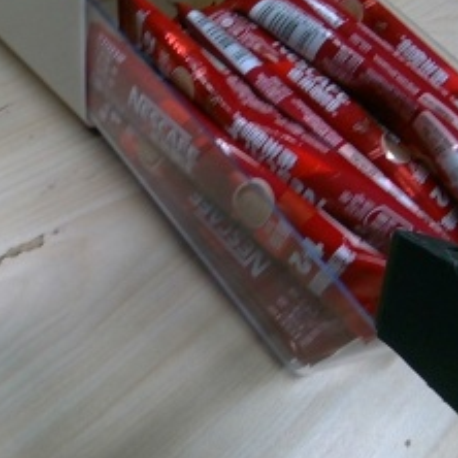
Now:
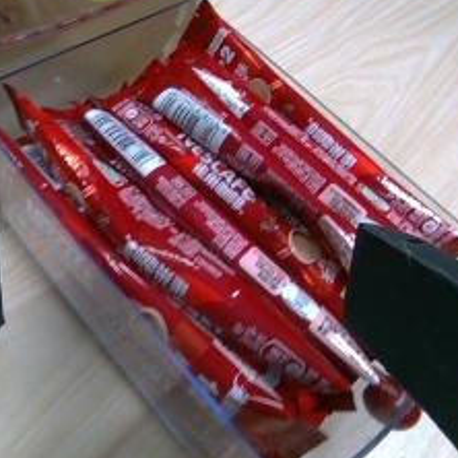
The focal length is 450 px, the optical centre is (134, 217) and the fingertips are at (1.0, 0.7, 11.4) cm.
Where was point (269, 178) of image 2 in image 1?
[368, 78]
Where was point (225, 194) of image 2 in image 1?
[320, 97]
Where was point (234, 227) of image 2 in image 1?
[328, 126]
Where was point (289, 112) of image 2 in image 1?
[382, 29]
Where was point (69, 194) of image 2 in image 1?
[174, 82]
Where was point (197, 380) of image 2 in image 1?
[303, 242]
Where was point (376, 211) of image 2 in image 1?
out of view
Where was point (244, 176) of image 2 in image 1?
[338, 81]
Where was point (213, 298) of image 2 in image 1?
[321, 168]
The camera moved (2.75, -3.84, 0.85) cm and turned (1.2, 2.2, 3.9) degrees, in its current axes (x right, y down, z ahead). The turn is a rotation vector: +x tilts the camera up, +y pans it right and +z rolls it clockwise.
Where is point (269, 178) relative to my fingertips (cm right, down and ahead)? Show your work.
In image 1: (368, 78)
Lens distortion: small
Corrected for the turn = (368, 78) rotated by (-1.2, -2.2, -3.9) degrees = (336, 76)
Disparity in y = 76 - 178 = -102 px
Pixels from centre = 76 - 217 = -141 px
Depth = (focal length × move down - pixels from centre × move ahead) / disparity = (450 × (-3.84) - (-141) × 0.85) / (-102) = (-1728 - (-119.85)) / (-102) = -1608.15 / (-102) = 15.8 cm
Right of the camera = (x - centre x) × depth / focal length = (269 - 134) × 15.8 / 450 = 4.7 cm
Down from the camera = (y - centre y) × depth / focal length = (178 - 217) × 15.8 / 450 = -1.4 cm
Offset = (right, down, depth) - fingertips = (4.7, -1.4, 15.8) - (1.0, 0.7, 11.4) = (3.7, -2.1, 4.4) cm
Between the fingers? no
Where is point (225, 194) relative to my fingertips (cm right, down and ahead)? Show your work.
In image 1: (320, 97)
Lens distortion: small
Corrected for the turn = (320, 97) rotated by (-1.2, -2.2, -3.9) degrees = (291, 97)
Disparity in y = 97 - 194 = -97 px
Pixels from centre = 97 - 217 = -120 px
Depth = (focal length × move down - pixels from centre × move ahead) / disparity = (450 × (-3.84) - (-120) × 0.85) / (-97) = (-1728 - (-102)) / (-97) = -1626 / (-97) = 16.8 cm
Right of the camera = (x - centre x) × depth / focal length = (225 - 134) × 16.8 / 450 = 3.4 cm
Down from the camera = (y - centre y) × depth / focal length = (194 - 217) × 16.8 / 450 = -0.9 cm
Offset = (right, down, depth) - fingertips = (3.4, -0.9, 16.8) - (1.0, 0.7, 11.4) = (2.4, -1.6, 5.4) cm
Between the fingers? no
